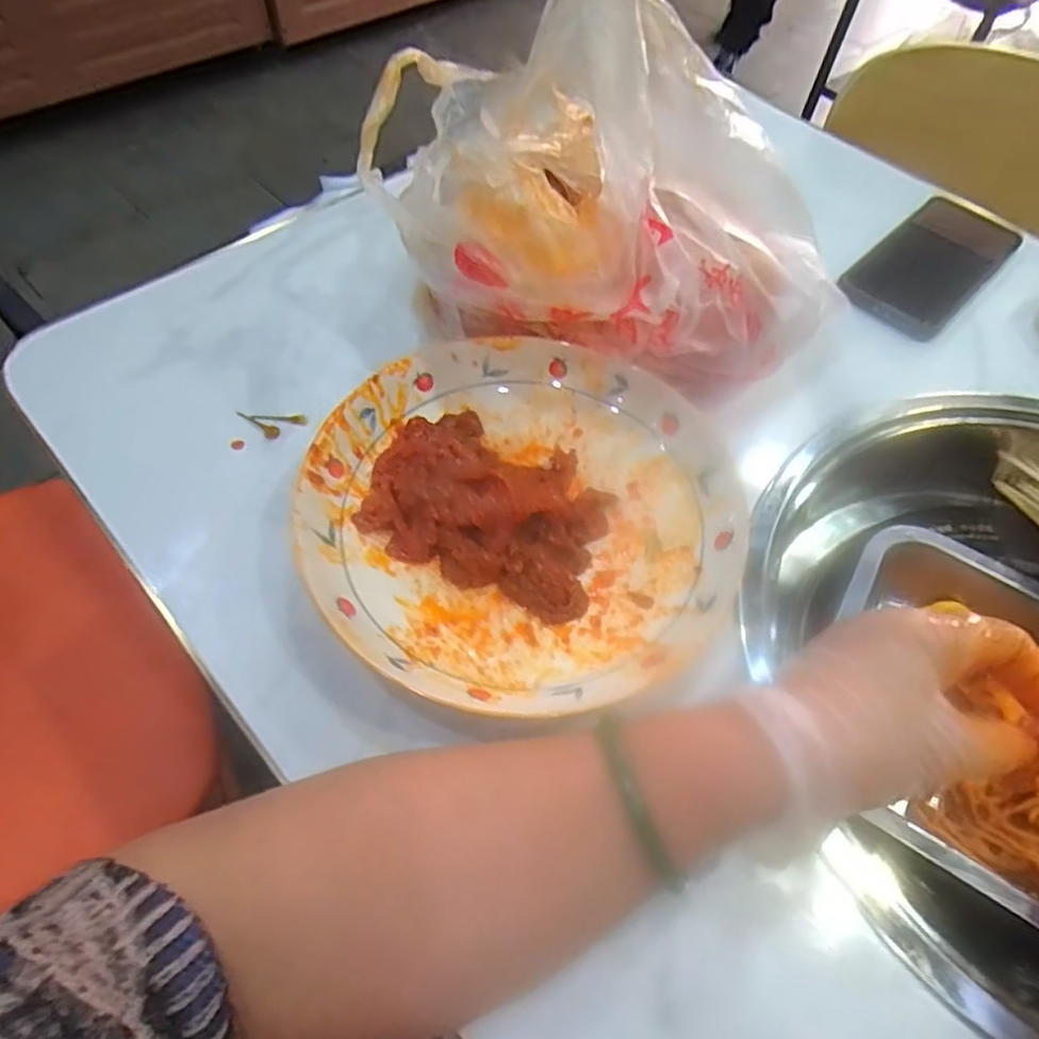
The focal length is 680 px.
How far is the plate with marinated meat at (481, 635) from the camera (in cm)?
36.8
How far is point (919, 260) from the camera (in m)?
0.528
